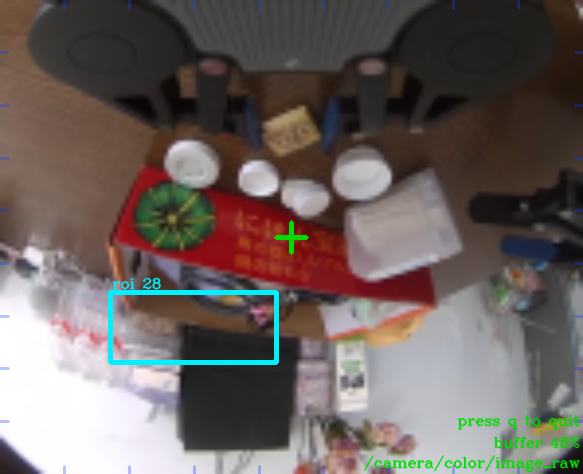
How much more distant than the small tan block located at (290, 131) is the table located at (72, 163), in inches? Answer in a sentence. The table located at (72, 163) is 1.1 inches farther back.
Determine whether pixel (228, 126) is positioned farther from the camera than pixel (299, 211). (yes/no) no
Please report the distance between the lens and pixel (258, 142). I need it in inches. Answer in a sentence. Pixel (258, 142) sits about 5.0 inches away.
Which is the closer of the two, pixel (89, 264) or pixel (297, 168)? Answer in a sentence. The closer one is pixel (297, 168).
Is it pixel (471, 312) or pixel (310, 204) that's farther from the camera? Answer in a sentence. It's pixel (471, 312).
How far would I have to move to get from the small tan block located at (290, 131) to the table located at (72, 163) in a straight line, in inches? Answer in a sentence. I'd say 7.7 inches.
